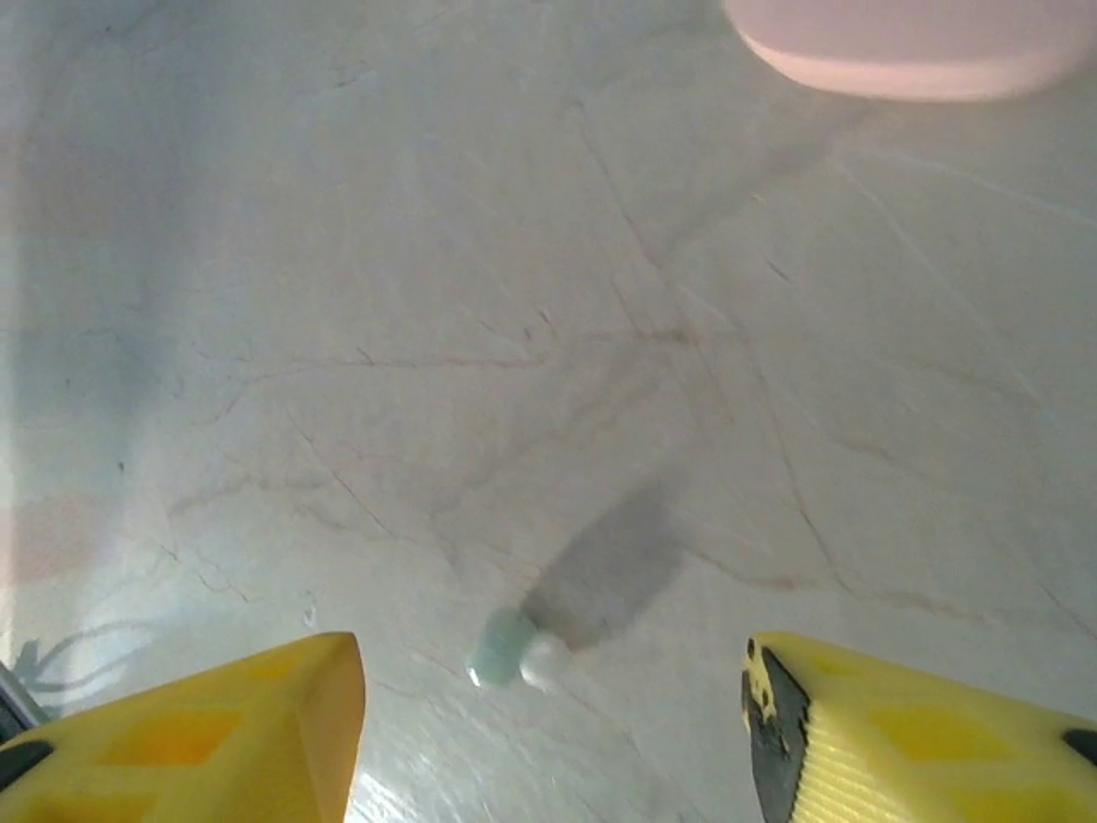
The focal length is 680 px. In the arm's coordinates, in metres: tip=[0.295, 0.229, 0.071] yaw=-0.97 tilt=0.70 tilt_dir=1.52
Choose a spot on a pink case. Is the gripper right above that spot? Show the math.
Pink case: pixel (909, 50)
Going straight down, the gripper lands at: (707, 564)
Error right in the image ≈ 0.040 m
Error up in the image ≈ 0.084 m
Image right, in the arm's axes = (cos(yaw), sin(yaw)) = (cos(-0.97), sin(-0.97)) = (0.565, -0.825)
Image up, in the arm's axes = (-sin(yaw), cos(yaw)) = (0.825, 0.565)
Move = error right × image right + error up × image up = 0.040 × (0.565, -0.825) + 0.084 × (0.825, 0.565) = (0.092, 0.014) m
Goal = tip + move = (0.295, 0.229) + (0.092, 0.014) = (0.387, 0.243) m
Distance to move = √(0.092² + 0.014²) = 0.093 m
Lined up (within 0.02 m)? 0.093 ≥ 0.02, so no
